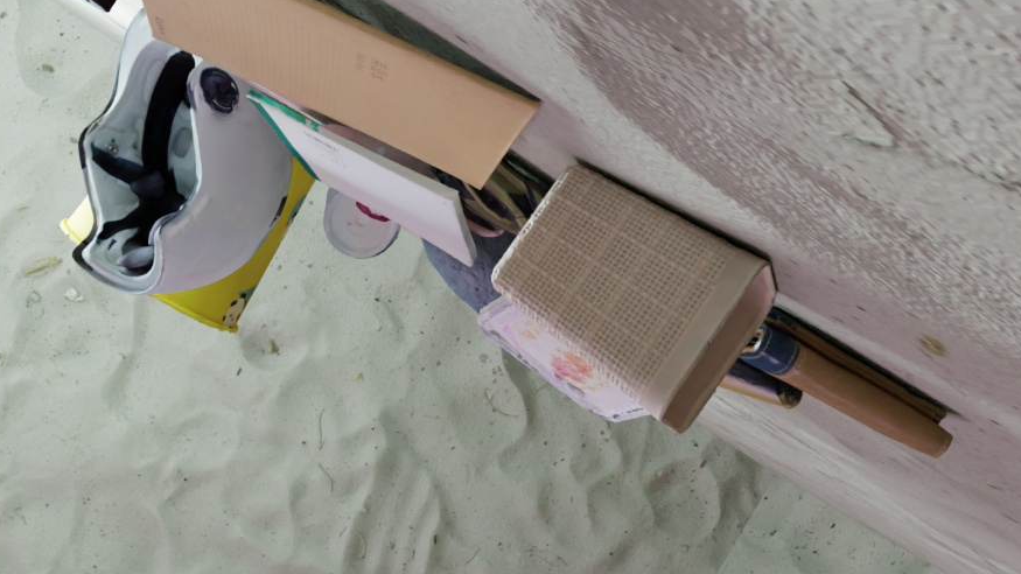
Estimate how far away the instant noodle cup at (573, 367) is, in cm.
77.3
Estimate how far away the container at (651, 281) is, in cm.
54.8
